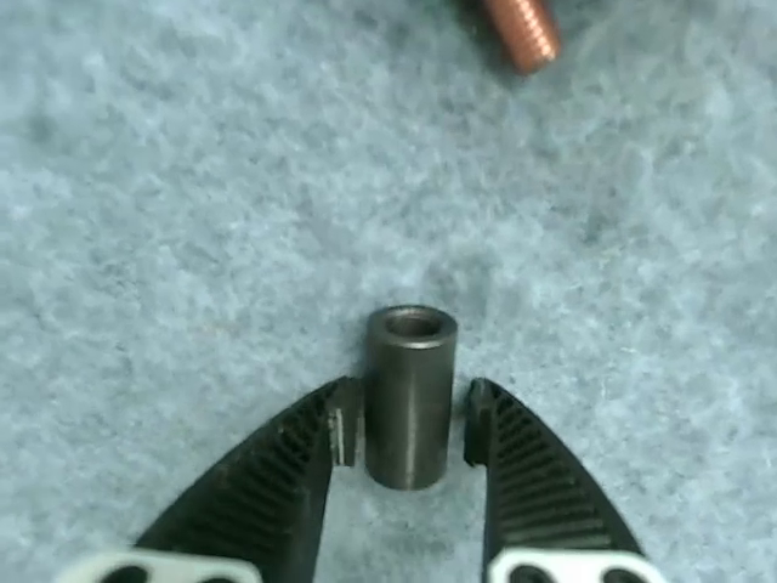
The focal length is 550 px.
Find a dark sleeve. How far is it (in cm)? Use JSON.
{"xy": [409, 377], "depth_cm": 10.1}
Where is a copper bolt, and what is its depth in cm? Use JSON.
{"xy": [515, 30], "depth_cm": 8.8}
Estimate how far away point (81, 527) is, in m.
0.134
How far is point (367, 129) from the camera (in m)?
0.100
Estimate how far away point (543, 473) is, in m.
0.093
